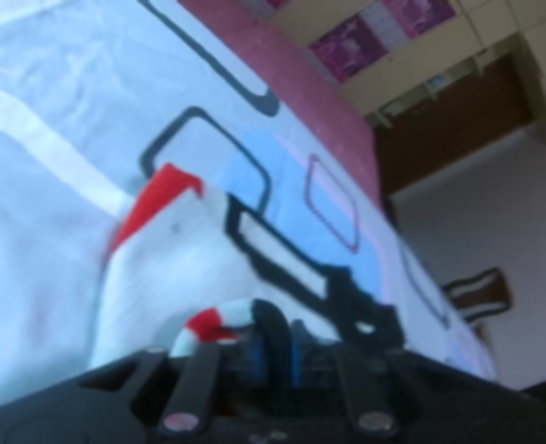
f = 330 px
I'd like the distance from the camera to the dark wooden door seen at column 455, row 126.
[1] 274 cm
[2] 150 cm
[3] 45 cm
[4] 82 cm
[1] 274 cm
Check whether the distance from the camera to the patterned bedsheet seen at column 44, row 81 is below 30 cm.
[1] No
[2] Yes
[2] Yes
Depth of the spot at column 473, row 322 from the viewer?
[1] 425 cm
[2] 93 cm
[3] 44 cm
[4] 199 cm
[4] 199 cm
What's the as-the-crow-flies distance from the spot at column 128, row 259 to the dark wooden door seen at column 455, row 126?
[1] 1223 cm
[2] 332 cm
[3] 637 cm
[2] 332 cm
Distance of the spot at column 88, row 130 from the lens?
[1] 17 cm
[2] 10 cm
[1] 17 cm
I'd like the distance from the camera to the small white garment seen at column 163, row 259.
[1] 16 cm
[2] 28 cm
[1] 16 cm
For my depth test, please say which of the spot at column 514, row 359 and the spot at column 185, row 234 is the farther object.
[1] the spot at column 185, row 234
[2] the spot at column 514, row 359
[2] the spot at column 514, row 359
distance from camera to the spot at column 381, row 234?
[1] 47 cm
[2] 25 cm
[1] 47 cm
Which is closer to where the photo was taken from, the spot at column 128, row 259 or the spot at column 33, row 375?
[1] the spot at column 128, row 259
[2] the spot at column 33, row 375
[2] the spot at column 33, row 375
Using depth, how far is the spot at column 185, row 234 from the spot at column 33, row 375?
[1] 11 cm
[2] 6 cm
[1] 11 cm
